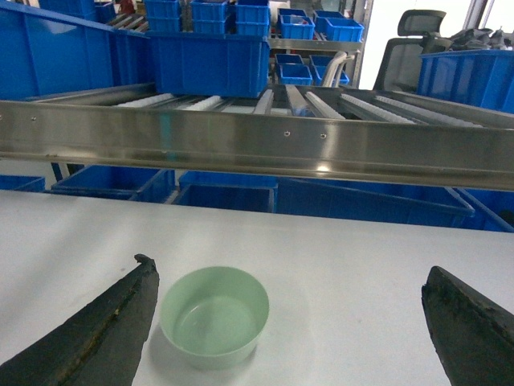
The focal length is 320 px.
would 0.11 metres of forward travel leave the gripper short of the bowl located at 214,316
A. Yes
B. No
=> A
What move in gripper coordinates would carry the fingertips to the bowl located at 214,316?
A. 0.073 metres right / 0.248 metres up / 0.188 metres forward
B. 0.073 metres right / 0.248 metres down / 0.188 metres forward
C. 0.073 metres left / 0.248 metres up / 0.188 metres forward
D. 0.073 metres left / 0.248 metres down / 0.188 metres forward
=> D
